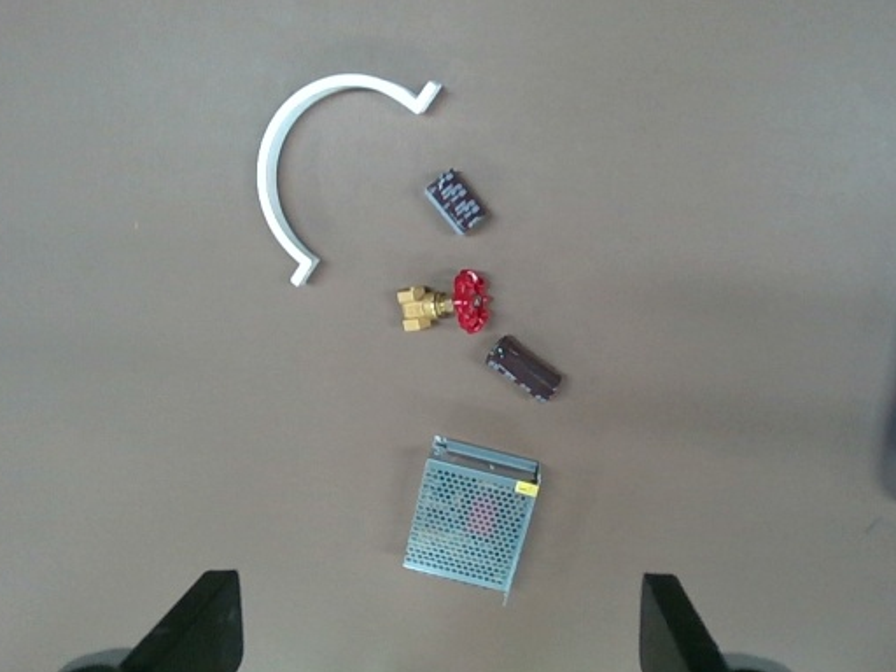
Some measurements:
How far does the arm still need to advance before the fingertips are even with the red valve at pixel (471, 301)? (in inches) roughly 15.2 in
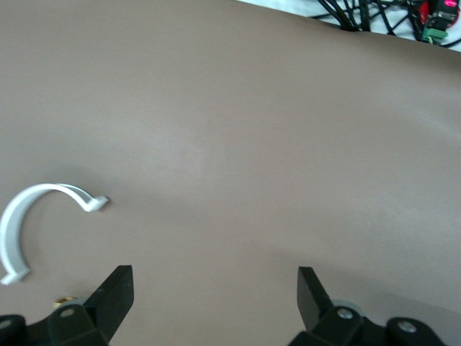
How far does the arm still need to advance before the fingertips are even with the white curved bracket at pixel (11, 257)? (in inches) roughly 10.0 in
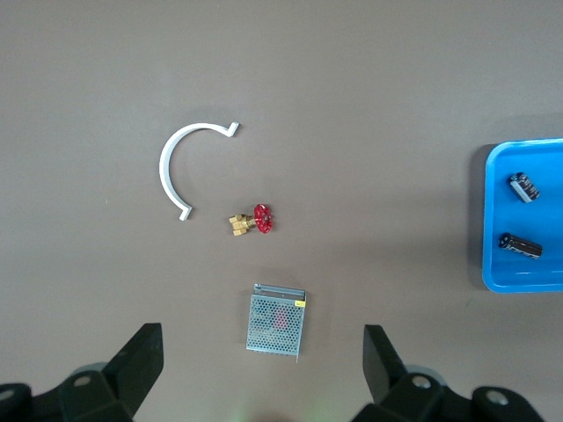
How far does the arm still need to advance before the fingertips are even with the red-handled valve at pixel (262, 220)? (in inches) roughly 16.7 in
